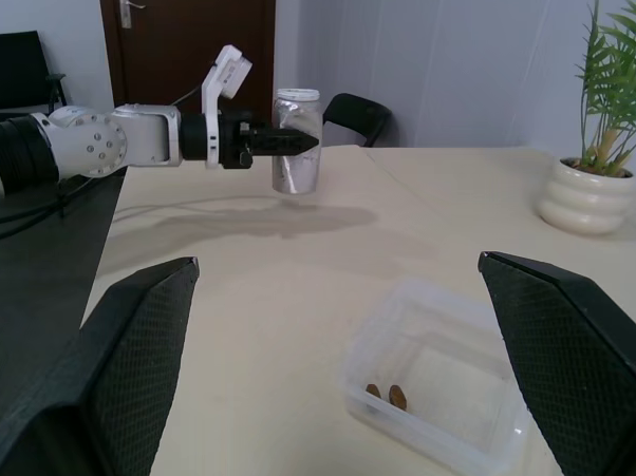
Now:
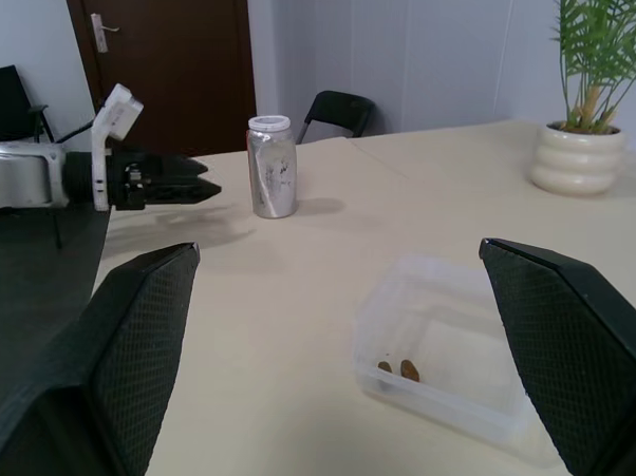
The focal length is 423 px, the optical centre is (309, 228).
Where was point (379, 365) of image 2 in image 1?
[368, 388]
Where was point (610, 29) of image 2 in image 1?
[635, 74]
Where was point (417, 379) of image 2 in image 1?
[404, 406]
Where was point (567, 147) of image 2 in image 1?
[578, 185]
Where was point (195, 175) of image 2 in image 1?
moved
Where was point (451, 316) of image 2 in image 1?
[444, 345]
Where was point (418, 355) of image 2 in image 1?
[408, 381]
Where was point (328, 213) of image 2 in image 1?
[333, 223]
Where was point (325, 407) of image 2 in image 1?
[311, 424]
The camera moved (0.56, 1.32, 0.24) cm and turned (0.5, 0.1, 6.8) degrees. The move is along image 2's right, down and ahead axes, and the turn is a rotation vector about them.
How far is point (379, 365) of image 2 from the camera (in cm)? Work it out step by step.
Match in image 1: (368, 388)
Lens distortion: small
Without the rotation = (368, 388) rotated by (-0.5, -0.1, -6.8) degrees = (386, 384)
Shift in y = 384 - 365 = 19 px
Pixels from centre = 384 - 228 = 156 px
Depth = (focal length * move down - pixels from centre * move ahead) / shift = (423 * 1.32 - 156 * 0.24) / 19 = (558.36 - 37.44) / 19 = 520.92 / 19 = 27.4 cm
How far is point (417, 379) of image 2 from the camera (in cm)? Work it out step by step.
Match in image 1: (404, 406)
Lens distortion: small
Without the rotation = (404, 406) rotated by (-0.5, -0.1, -6.8) degrees = (424, 398)
Shift in y = 398 - 379 = 19 px
Pixels from centre = 398 - 228 = 170 px
Depth = (focal length * move down - pixels from centre * move ahead) / shift = (423 * 1.32 - 170 * 0.24) / 19 = (558.36 - 40.8) / 19 = 517.56 / 19 = 27.2 cm
